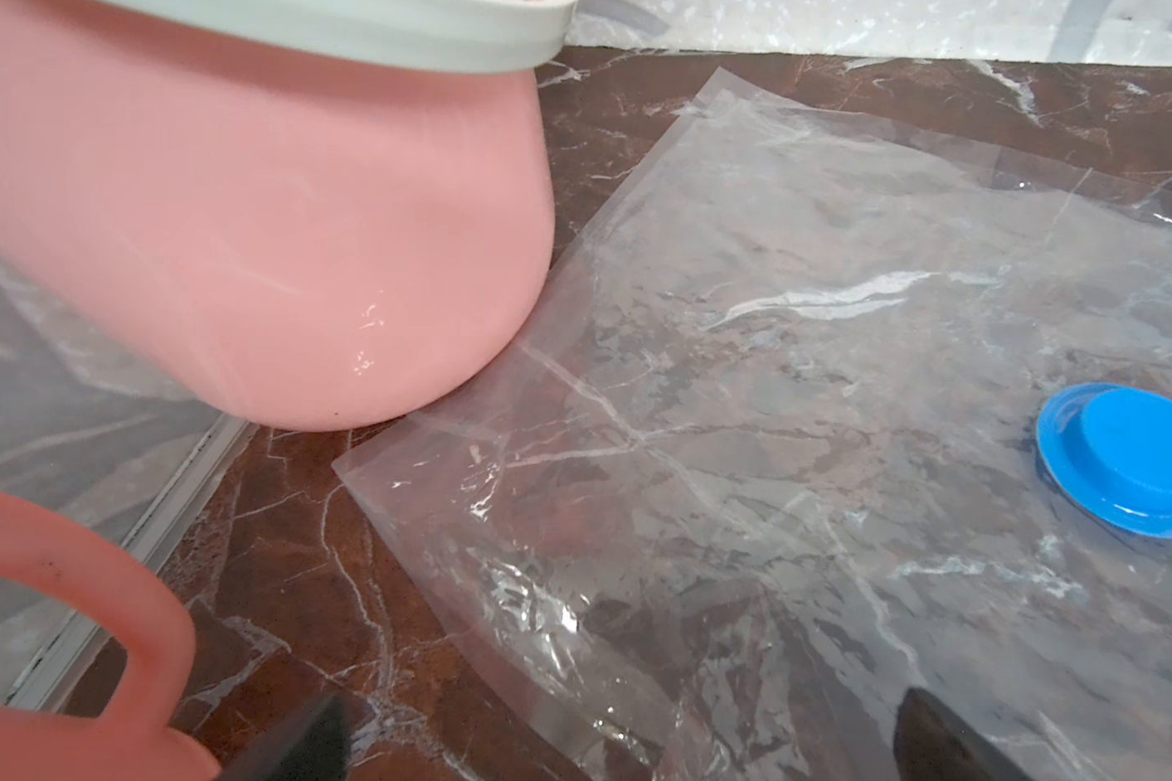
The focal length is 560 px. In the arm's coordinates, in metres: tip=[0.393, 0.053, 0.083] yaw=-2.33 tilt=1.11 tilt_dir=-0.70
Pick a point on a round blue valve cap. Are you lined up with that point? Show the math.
Round blue valve cap: at (1131, 455)
Spot straight below the gripper: (646, 765)
Gap right in the picture ≈ 0.149 m
Gap up in the picture ≈ 0.071 m
Picture right, in the arm's axes = (cos(yaw), sin(yaw)) = (cos(-2.33), sin(-2.33)) = (-0.688, -0.725)
Picture up, in the arm's axes = (-sin(yaw), cos(yaw)) = (0.725, -0.688)
Move = gap right * picture right + gap up * picture up = 0.149 * (-0.688, -0.725) + 0.071 * (0.725, -0.688) = (-0.051, -0.157) m
Target = tip + move = (0.393, 0.053) + (-0.051, -0.157) = (0.342, -0.104) m
Distance to move = sqrt((-0.051)^2 + (-0.157)^2) = 0.165 m
Lined up (within 0.02 m)? 0.165 >= 0.02, so no
